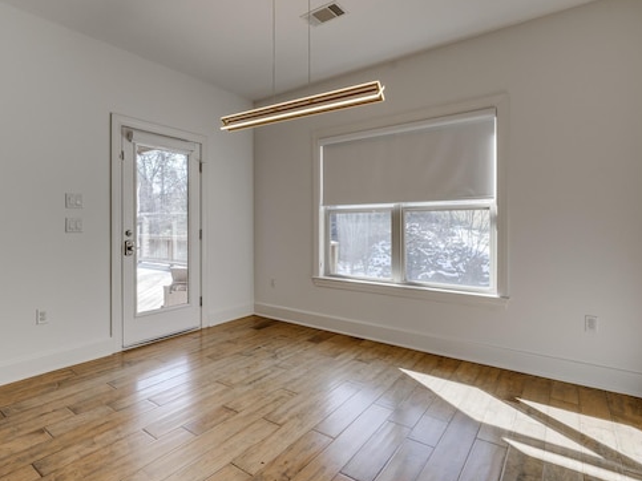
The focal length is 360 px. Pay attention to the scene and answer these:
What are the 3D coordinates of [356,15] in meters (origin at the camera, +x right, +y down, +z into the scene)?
(0.31, -1.92, 2.96)

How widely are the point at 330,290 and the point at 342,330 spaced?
1.61ft

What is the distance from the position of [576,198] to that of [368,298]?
2.20 m

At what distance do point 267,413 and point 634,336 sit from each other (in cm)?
280

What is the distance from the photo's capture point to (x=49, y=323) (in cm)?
326

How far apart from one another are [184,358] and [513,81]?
4.00m

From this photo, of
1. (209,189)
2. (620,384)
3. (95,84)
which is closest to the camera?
(620,384)

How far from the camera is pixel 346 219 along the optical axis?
14.3 feet

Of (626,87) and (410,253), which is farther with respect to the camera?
(410,253)

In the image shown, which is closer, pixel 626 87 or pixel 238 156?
pixel 626 87

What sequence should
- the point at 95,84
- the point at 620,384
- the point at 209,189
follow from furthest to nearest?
1. the point at 209,189
2. the point at 95,84
3. the point at 620,384

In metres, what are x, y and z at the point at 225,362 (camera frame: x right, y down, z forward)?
(-0.90, 1.15, 3.44)

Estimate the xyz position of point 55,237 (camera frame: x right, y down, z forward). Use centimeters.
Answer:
(-239, -4, 327)

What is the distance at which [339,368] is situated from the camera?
10.7 feet

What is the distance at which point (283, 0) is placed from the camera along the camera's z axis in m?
2.79

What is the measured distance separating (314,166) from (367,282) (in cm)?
158

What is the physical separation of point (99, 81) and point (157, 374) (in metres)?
2.85

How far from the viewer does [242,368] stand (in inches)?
129

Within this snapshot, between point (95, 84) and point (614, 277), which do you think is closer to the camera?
point (614, 277)

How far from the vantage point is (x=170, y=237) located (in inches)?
165

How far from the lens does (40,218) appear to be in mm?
3177

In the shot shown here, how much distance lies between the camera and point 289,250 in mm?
4774

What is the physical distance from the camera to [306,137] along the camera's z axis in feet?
14.9
